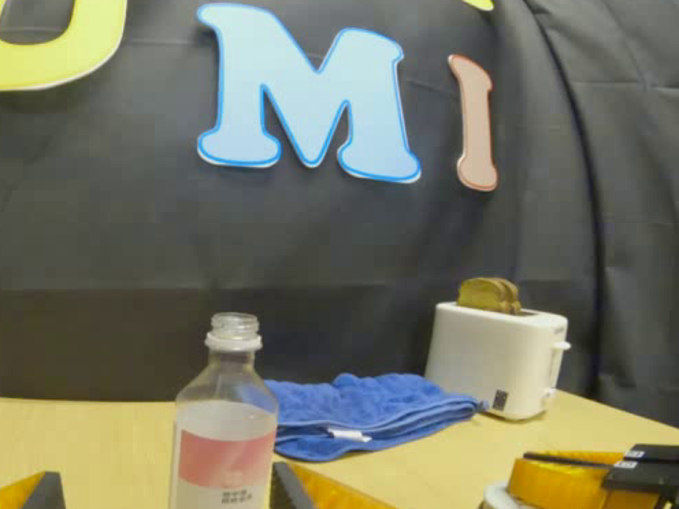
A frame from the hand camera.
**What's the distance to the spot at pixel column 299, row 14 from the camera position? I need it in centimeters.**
67.8

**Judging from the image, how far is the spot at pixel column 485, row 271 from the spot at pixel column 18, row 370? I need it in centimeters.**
84.2

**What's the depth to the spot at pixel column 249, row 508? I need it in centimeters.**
21.8

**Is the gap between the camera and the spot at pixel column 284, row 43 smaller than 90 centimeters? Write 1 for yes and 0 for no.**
1

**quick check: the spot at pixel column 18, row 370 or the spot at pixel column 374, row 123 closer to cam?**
spot at pixel column 18, row 370

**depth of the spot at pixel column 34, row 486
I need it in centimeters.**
9.4

